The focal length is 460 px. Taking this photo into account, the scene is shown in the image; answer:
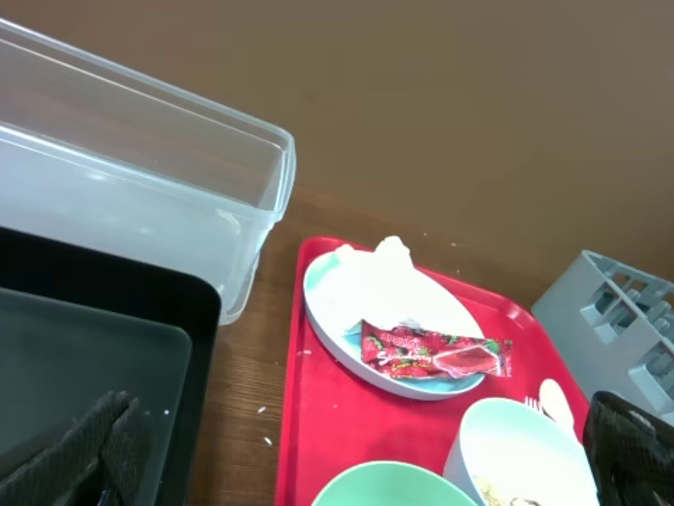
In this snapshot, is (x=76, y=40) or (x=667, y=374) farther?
(x=76, y=40)

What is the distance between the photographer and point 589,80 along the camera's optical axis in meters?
0.572

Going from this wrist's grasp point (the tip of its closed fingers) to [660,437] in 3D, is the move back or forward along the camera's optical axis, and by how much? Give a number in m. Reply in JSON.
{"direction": "back", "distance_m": 0.027}

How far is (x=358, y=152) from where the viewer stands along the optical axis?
608 millimetres

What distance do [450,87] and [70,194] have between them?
451mm

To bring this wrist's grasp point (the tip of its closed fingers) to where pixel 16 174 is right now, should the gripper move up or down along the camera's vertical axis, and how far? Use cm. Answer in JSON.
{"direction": "up", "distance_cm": 8.0}

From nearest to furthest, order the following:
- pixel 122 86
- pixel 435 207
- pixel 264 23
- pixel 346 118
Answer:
pixel 122 86
pixel 264 23
pixel 346 118
pixel 435 207

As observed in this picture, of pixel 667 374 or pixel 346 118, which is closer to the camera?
pixel 667 374

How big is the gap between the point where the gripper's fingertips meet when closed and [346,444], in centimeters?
22.5

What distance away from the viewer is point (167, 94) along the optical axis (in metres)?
0.425

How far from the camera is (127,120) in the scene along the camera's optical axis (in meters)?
0.434

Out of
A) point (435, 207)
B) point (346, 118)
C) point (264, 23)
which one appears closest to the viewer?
point (264, 23)

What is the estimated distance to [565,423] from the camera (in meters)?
0.391

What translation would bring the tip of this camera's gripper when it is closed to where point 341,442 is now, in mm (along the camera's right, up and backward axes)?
(-2, -91, -205)

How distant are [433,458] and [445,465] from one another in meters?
0.030

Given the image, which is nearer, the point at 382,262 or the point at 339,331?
the point at 339,331

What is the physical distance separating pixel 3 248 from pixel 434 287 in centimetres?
36.8

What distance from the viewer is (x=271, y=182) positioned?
0.442 m

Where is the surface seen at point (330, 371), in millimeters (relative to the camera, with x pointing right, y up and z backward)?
(-4, -91, -350)

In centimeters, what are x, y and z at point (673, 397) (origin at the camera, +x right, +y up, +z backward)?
(30.4, -13.0, -38.7)

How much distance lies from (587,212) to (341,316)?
1.609 ft

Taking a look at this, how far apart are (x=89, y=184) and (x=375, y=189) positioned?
0.410 m

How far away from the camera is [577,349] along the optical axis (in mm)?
491

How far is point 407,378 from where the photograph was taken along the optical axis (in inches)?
14.31

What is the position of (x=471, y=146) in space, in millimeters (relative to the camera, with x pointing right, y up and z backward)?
(184, 145, -610)

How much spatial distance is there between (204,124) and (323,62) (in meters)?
0.189

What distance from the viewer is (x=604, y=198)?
2.175ft
